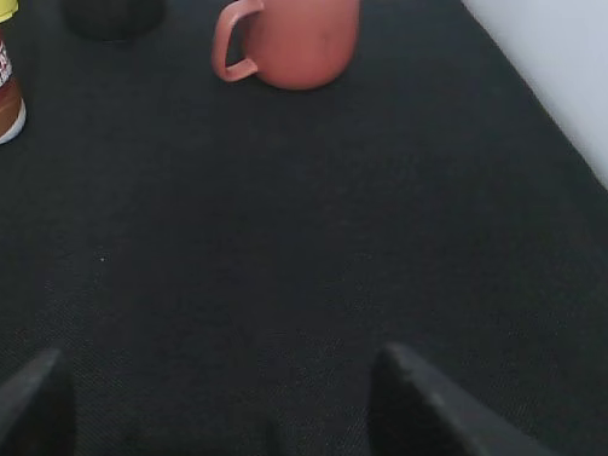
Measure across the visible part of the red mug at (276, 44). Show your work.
Physical span ≈ 9.5 cm
Edge pixels: (213, 44), (355, 44)
Span in the image = 355 - 213 = 142 px
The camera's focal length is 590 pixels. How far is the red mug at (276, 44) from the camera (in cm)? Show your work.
Depth = focal length * physical span / span in the image = 590 * 9.5 / 142 = 39.5 cm
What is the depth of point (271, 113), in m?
0.38
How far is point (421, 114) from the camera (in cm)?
38.1
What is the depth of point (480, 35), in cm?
43.7
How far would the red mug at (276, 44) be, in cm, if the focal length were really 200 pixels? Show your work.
Depth = focal length * physical span / span in the image = 200 * 9.5 / 142 = 13.4 cm
